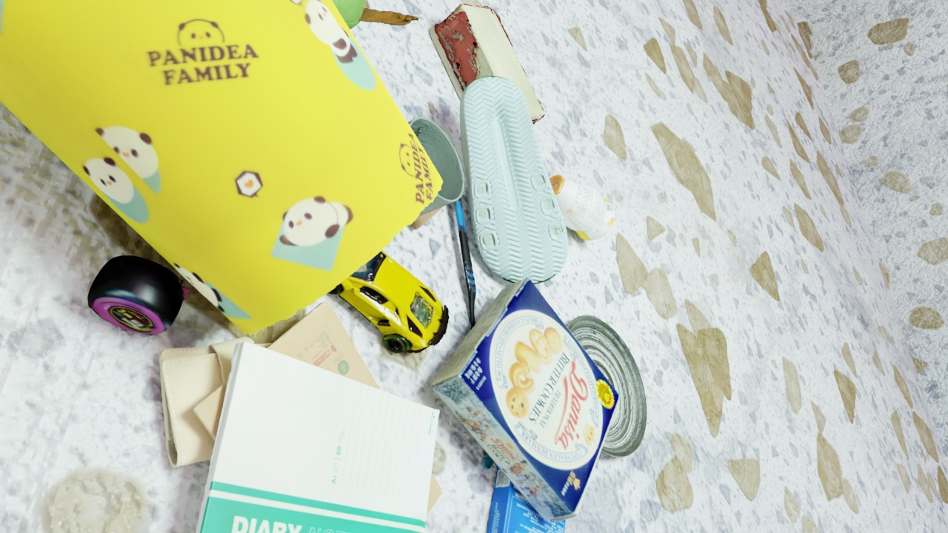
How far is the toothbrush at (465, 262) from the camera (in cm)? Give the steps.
Edge pixels: (458, 199), (475, 324)
Real span across the line of sight: about 13.8 cm
Span in the image = sqrt((475 - 458)^2 + (324 - 199)^2) = 126 px
Focal length: about 680 px
Depth = focal length * real span / span in the image = 680 * 13.8 / 126 = 74.5 cm
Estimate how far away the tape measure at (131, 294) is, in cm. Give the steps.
Edge pixels: (96, 275), (177, 315)
Real span across the line of sight: about 6.1 cm
Span in the image = sqrt((177 - 96)^2 + (315 - 275)^2) = 90 px
Depth = focal length * real span / span in the image = 680 * 6.1 / 90 = 46.1 cm
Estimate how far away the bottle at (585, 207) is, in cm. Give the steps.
Edge pixels: (549, 179), (611, 226)
Real span across the line of sight: about 10.5 cm
Span in the image = sqrt((611 - 549)^2 + (226 - 179)^2) = 78 px
Depth = focal length * real span / span in the image = 680 * 10.5 / 78 = 91.5 cm
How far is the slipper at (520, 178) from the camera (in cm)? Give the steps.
Edge pixels: (476, 79), (539, 282)
Real span across the line of sight: about 24.9 cm
Span in the image = sqrt((539 - 476)^2 + (282 - 79)^2) = 213 px
Depth = focal length * real span / span in the image = 680 * 24.9 / 213 = 79.5 cm
